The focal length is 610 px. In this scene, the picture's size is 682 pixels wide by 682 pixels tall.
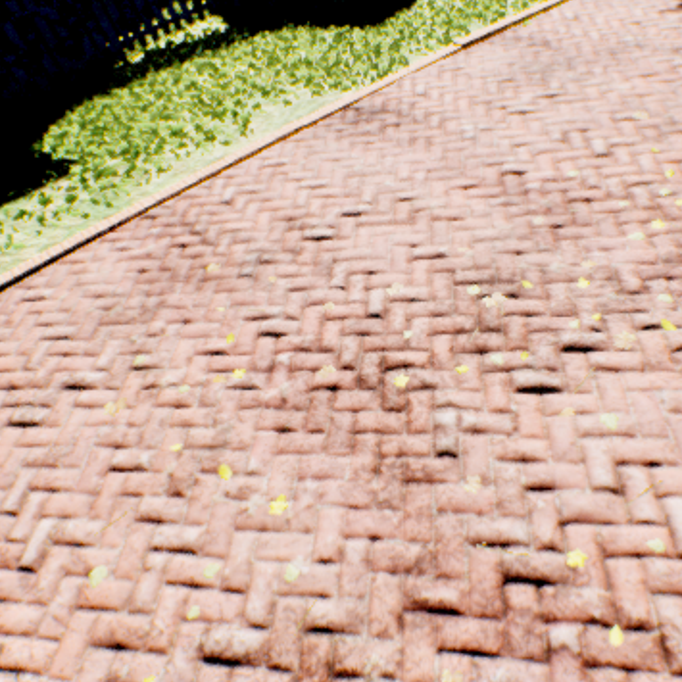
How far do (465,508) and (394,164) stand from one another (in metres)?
3.76

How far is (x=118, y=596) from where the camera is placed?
141 inches

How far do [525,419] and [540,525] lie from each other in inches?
26.0

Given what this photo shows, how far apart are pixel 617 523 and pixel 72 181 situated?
6.70 metres

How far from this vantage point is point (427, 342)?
13.9 feet

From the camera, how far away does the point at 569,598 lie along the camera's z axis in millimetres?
2891

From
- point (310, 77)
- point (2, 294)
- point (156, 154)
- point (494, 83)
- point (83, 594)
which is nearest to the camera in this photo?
point (83, 594)

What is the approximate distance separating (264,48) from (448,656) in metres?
8.46

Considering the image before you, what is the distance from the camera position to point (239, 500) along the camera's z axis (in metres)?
3.78

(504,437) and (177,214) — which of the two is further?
(177,214)

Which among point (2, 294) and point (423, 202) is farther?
point (2, 294)

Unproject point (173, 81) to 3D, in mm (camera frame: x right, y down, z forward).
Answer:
(-2351, -3729, 8740)

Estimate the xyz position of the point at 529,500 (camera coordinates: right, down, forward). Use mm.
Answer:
(1013, 835, 3265)

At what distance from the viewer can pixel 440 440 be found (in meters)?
3.66

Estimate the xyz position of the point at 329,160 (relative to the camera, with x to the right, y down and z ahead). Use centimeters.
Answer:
(-10, -191, 634)

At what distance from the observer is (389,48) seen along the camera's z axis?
8276 mm

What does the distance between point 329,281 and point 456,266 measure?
3.36ft

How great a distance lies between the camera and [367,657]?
2.99m

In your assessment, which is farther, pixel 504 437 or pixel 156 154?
pixel 156 154

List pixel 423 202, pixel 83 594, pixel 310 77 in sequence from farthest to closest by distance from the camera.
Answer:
pixel 310 77
pixel 423 202
pixel 83 594

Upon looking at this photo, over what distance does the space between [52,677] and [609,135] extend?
5.75 meters

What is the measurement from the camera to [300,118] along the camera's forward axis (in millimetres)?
7235

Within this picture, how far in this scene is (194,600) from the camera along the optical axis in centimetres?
343
